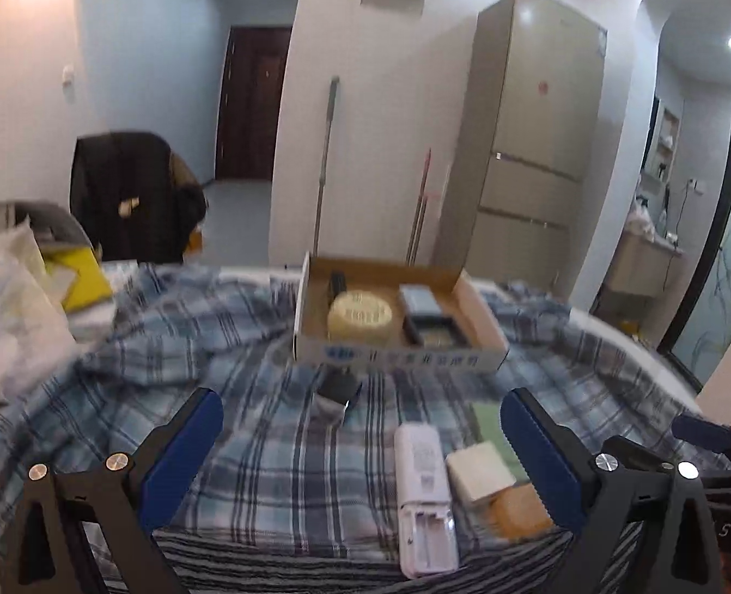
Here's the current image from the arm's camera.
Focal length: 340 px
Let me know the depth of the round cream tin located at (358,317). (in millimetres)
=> ~348 mm
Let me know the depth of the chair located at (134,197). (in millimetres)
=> ~1116 mm
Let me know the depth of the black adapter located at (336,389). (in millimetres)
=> ~282 mm
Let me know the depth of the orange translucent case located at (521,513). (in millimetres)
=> ~198 mm
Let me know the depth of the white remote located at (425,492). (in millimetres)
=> ~211 mm
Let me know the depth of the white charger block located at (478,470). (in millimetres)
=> ~232 mm
